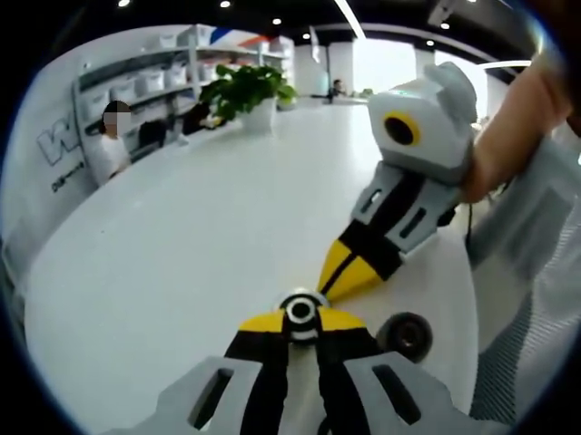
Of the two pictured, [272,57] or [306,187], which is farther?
[272,57]

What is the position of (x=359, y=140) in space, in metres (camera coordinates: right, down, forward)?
(0.183, -0.244, 0.510)

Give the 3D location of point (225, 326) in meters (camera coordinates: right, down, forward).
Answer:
(-0.058, 0.085, 0.133)

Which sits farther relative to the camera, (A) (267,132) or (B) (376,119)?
(A) (267,132)

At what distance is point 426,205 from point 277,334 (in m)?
0.12

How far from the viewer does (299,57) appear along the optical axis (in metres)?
3.58

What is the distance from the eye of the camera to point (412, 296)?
0.14 m

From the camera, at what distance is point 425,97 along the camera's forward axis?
2.89 inches

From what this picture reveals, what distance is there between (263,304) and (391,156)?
0.522 feet

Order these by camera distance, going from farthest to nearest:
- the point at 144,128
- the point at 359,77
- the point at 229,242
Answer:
1. the point at 359,77
2. the point at 144,128
3. the point at 229,242

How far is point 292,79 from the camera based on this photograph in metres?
3.62

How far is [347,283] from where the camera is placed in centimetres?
12.7

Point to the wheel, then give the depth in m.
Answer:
(300, 312), 0.127 m

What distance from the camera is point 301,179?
319mm

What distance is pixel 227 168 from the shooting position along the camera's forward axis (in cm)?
39.6

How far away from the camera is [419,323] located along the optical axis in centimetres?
10.1

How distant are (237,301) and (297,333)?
64 mm
